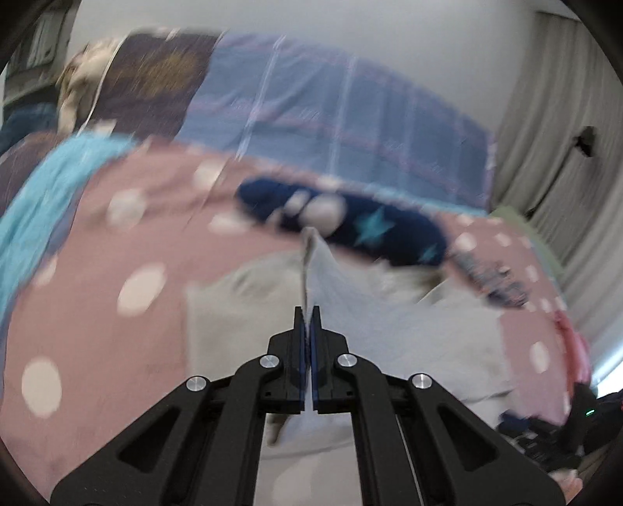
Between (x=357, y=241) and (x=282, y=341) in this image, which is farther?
(x=357, y=241)

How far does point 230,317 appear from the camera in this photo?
23.2cm

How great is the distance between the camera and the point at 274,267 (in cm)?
28.2

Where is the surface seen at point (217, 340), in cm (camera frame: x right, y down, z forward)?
(-8.8, 8.4, 20.9)

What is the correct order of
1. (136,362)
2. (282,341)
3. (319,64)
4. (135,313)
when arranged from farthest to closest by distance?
(319,64) → (135,313) → (136,362) → (282,341)

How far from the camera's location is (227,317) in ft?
0.758

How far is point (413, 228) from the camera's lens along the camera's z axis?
0.330m

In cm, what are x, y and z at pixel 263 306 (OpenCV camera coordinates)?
(-4.9, 5.8, 25.2)

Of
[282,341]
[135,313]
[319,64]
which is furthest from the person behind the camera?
[319,64]

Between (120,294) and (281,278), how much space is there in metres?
0.203

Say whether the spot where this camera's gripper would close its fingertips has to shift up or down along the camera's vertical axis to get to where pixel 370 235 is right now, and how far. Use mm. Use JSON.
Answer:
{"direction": "up", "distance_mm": 61}

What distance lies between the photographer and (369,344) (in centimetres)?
24.3

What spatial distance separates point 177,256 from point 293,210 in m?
0.184

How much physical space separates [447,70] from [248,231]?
1.325 meters

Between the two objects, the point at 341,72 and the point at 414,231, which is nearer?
the point at 414,231

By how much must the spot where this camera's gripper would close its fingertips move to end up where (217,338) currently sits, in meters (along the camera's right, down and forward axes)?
(-0.089, 0.048, 0.079)

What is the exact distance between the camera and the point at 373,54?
76.7cm

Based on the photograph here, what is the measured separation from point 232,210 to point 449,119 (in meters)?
1.111

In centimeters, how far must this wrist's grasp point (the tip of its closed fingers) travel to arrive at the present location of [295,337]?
3.5

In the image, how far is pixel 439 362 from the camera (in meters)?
0.247

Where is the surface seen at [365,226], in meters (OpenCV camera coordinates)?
(0.082, -0.039, 0.343)

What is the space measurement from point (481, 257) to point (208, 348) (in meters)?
0.778

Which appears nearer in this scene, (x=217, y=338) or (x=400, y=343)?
(x=217, y=338)

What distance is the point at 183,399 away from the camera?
2.19 inches

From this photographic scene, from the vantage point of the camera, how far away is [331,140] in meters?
0.784

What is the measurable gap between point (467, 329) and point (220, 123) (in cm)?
86.8

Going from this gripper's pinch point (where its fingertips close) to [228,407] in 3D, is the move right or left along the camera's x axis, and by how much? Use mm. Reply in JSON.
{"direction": "left", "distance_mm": 23}
